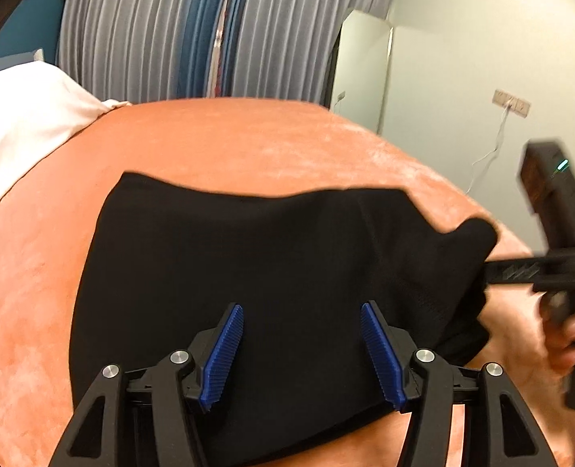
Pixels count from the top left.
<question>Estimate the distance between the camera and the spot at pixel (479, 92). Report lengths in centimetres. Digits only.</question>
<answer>93.6</answer>
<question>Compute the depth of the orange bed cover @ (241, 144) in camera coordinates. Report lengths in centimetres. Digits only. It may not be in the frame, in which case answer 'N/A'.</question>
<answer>52.1</answer>
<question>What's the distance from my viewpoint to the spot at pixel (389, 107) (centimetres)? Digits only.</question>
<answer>175.8</answer>
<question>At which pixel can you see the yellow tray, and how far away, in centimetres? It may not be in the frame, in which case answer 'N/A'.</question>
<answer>N/A</answer>
